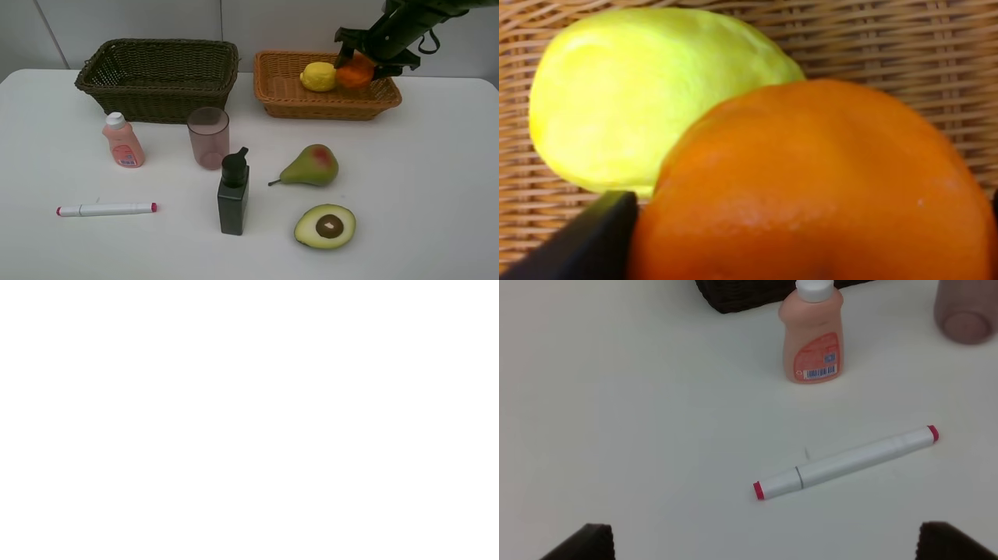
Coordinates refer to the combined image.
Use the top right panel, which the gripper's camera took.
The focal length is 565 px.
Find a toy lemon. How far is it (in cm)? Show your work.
Position in the image: (639, 96)
Edges: (544, 160), (731, 18)
Size in the image = sqrt((731 - 544)^2 + (160 - 18)^2) = 235 px
Real size ≈ 6.8 cm
Depth = focal length * real size / size in the image = 565 * 6.8 / 235 = 16.3 cm
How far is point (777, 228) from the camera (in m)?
0.09
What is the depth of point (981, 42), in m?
0.19
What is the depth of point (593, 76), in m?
0.16
